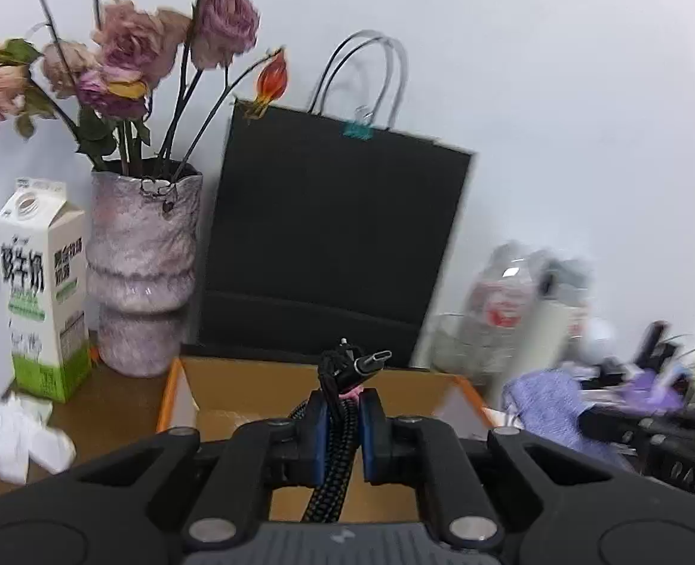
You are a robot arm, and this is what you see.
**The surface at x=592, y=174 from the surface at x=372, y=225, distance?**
379mm

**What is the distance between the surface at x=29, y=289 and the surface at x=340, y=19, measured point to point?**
447mm

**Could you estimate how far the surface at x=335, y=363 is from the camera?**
149mm

